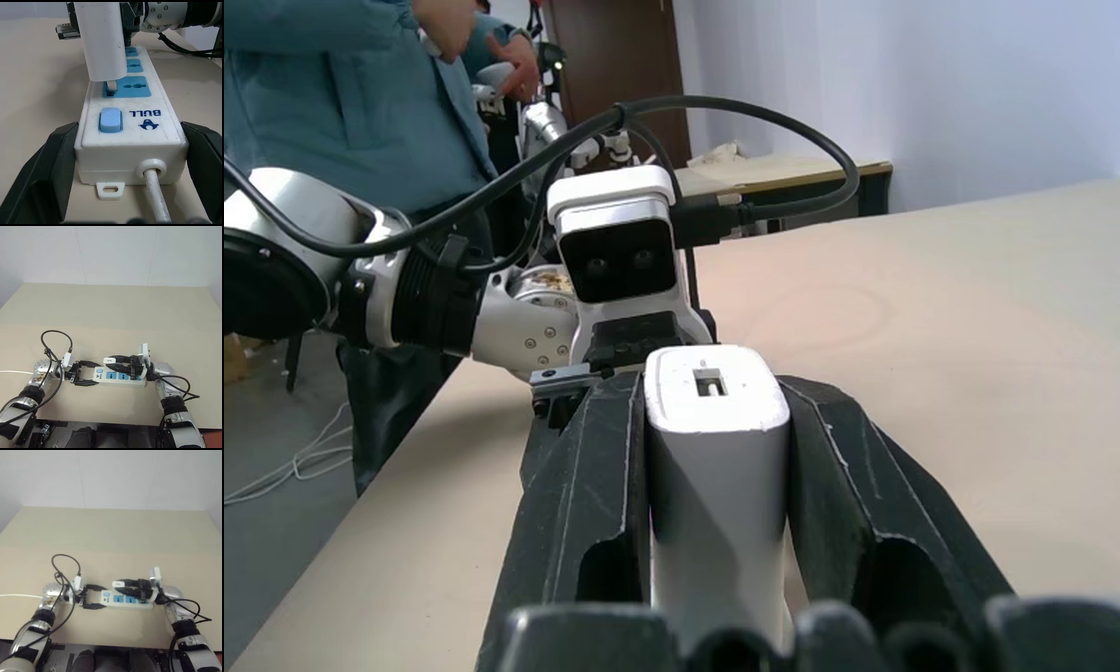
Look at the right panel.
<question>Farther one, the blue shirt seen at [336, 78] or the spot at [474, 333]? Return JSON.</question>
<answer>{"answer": "blue shirt seen at [336, 78]"}</answer>
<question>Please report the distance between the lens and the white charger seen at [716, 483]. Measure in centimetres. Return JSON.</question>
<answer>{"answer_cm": 8.0}</answer>
